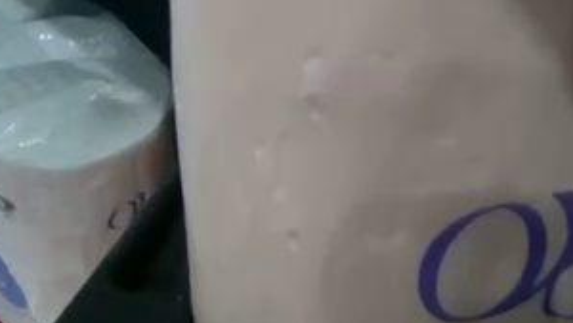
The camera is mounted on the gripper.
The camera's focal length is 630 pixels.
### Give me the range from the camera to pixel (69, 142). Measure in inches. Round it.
Somewhere near 8 in.

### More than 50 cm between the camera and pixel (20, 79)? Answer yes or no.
No.

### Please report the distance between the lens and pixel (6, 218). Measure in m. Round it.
It's 0.26 m away.

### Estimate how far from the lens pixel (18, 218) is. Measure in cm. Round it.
Close to 25 cm.

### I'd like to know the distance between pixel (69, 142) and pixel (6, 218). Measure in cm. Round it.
It comes to 6 cm.

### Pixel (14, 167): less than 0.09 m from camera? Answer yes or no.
No.

